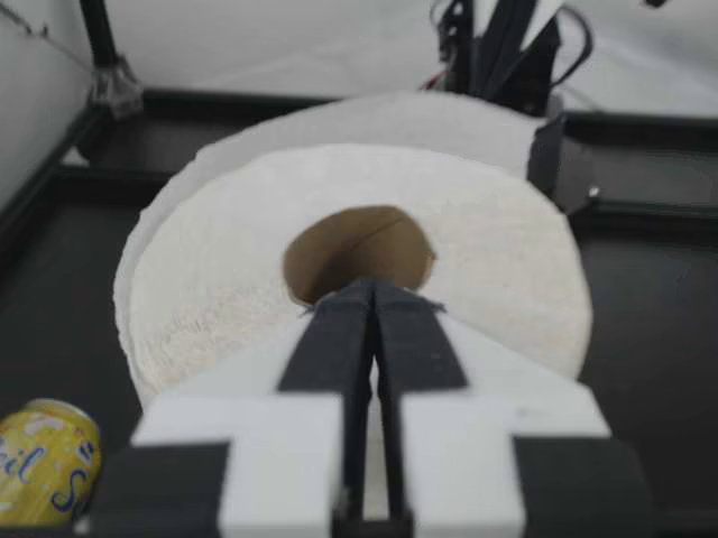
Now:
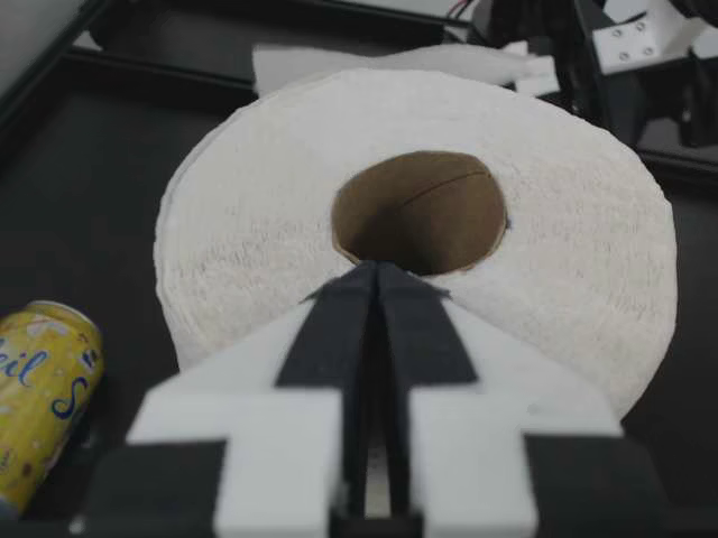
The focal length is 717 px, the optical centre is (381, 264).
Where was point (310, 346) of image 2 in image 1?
on the gripper
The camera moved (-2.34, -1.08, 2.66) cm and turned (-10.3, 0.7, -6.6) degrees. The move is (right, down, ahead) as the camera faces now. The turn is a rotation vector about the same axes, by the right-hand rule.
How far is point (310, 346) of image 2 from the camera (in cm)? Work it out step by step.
In image 1: it moves with the camera, so can't triangulate
Depth ≈ 7.6 cm
